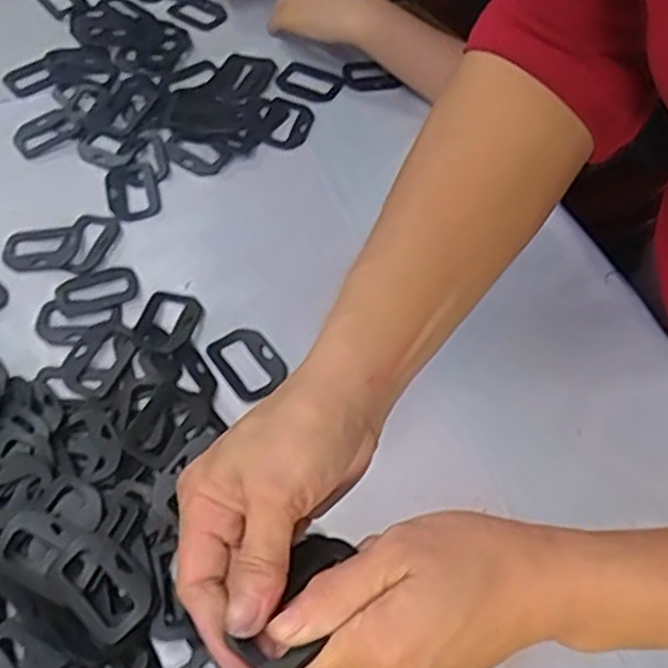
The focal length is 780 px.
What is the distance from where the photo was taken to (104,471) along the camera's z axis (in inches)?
19.29

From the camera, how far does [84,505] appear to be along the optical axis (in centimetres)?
47.2

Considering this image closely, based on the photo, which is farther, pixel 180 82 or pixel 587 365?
pixel 180 82

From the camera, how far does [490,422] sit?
0.546m

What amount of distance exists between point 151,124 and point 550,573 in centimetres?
57.1

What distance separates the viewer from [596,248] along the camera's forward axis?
1.973 feet

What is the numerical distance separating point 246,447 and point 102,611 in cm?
20.4

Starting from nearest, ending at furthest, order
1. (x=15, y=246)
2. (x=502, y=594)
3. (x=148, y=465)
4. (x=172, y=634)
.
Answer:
1. (x=502, y=594)
2. (x=172, y=634)
3. (x=148, y=465)
4. (x=15, y=246)

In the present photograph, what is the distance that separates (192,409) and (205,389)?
1.9 cm

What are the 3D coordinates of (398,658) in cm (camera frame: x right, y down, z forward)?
(2.3, 11.3, 26.7)

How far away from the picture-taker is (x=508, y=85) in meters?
0.355

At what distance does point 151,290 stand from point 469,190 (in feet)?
1.069

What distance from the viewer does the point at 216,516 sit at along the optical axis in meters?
0.309

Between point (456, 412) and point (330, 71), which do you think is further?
point (330, 71)

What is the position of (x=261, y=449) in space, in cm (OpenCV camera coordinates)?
(-2.8, 4.4, 29.7)

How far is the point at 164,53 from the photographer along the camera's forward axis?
77.7 centimetres

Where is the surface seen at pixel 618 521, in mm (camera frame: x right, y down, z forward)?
(186, 122, 504)

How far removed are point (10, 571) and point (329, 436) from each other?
255 mm

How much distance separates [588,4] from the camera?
32.4 cm

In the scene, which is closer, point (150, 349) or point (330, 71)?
point (150, 349)

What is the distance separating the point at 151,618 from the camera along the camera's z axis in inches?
17.17

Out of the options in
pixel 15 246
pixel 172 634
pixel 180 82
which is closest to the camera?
pixel 172 634

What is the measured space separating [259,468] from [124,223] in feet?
1.337
